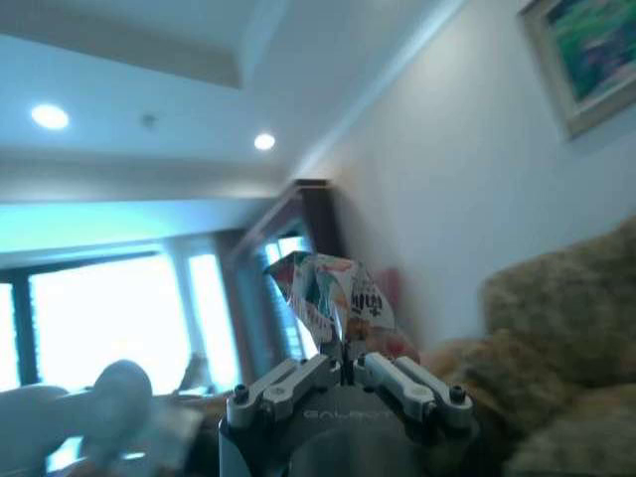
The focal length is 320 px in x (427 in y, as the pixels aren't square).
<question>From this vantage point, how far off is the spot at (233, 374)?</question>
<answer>400.3 cm</answer>
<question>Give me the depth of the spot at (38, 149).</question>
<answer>220.6 cm</answer>
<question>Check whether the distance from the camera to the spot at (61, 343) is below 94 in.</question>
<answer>No</answer>
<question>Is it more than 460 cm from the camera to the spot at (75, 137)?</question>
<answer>No</answer>
